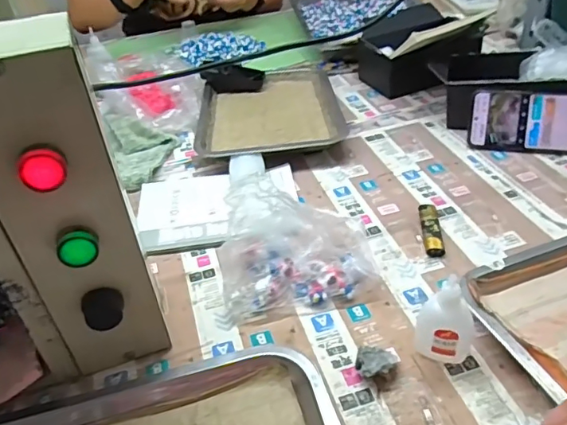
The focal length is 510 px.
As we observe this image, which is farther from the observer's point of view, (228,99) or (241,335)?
(228,99)

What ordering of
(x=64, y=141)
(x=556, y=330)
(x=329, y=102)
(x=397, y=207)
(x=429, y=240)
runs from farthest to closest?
1. (x=329, y=102)
2. (x=397, y=207)
3. (x=429, y=240)
4. (x=556, y=330)
5. (x=64, y=141)

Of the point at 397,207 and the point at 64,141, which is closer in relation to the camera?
the point at 64,141

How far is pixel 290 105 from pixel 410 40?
0.680 feet

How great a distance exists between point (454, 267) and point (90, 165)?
365 mm

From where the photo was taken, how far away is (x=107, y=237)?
38.2 cm

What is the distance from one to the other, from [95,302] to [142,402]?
0.306 feet

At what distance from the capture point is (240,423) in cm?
39.8

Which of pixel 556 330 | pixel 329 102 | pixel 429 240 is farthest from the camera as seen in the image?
pixel 329 102

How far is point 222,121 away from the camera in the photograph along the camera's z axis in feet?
2.573

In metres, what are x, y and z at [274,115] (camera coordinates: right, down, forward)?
(-0.014, -0.150, 0.784)

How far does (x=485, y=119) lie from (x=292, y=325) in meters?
0.396

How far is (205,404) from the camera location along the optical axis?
41.1cm

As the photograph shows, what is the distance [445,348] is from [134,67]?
0.759 meters

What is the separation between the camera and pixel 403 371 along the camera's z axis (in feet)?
1.416

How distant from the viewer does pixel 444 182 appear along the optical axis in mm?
642

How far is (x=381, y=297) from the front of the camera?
49.9cm

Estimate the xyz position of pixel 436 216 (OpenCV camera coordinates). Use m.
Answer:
(0.175, 0.004, 0.581)

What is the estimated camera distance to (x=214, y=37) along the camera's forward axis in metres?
1.038

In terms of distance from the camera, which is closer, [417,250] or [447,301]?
[447,301]

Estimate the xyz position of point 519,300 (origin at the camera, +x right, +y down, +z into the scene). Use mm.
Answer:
(223, 83, 480)

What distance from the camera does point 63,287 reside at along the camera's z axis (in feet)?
1.282

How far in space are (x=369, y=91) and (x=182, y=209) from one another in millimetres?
396
